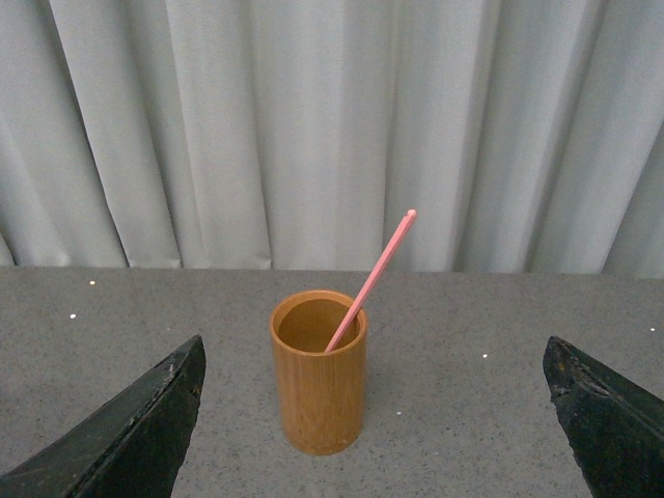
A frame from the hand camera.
Operator: Give me the depth of the surface at (495, 301). Answer in a sentence.
Robot: Seen from the camera, the surface at (495, 301) lies at a depth of 22.6 inches.
Operator: In this picture, how far from the camera is the surface at (188, 480)? Answer in a sentence.
Robot: From where the picture was taken, the surface at (188, 480) is about 14.0 inches away.
Operator: The surface at (464, 460) is how far from the camera? Answer in a sentence.
Robot: Measured from the camera, the surface at (464, 460) is 14.7 inches away.
Operator: closer one? the surface at (384, 300) / the surface at (337, 343)
Answer in a sentence.
Robot: In the depth comparison of the surface at (384, 300) and the surface at (337, 343), the closer one is the surface at (337, 343).
Operator: Depth reading at the surface at (496, 25)? Tell me briefly.
Robot: The scene depth at the surface at (496, 25) is 20.1 inches.
Operator: How far away from the viewer does the surface at (222, 213) sit? Answer in a sentence.
Robot: The photo places the surface at (222, 213) at a depth of 23.0 inches.
